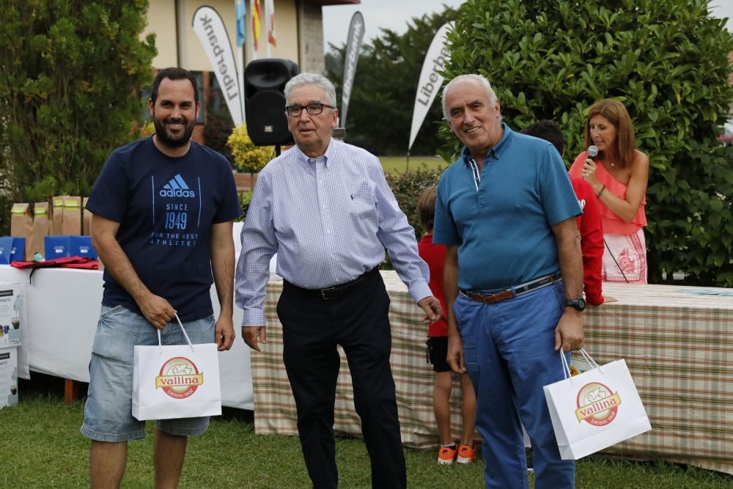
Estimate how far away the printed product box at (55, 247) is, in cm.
621.1
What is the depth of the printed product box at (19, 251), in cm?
636.9
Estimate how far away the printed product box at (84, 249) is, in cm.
624.2
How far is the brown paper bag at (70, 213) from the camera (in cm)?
657.0
